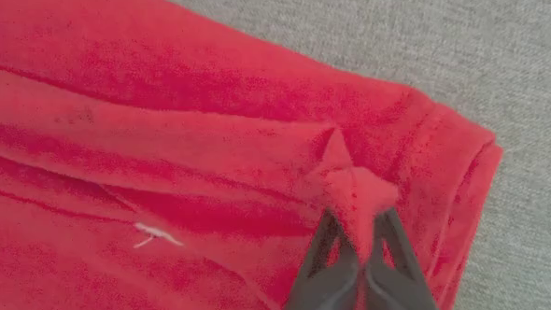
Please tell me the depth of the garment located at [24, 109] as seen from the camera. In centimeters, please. approximately 13.6 centimeters
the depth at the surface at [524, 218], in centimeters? approximately 12.3 centimeters
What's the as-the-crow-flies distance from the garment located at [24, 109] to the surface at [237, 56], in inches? approximately 2.3 inches
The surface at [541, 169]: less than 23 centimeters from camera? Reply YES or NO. YES
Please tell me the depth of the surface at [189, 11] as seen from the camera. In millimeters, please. approximately 143 millimeters
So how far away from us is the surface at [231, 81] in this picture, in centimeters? approximately 13.5 centimeters
